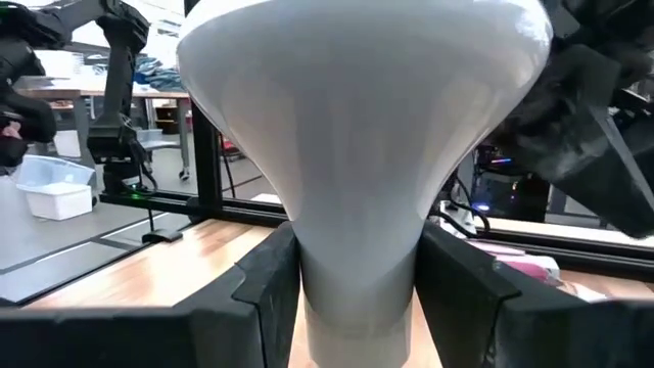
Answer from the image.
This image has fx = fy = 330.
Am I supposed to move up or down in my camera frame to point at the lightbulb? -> Up.
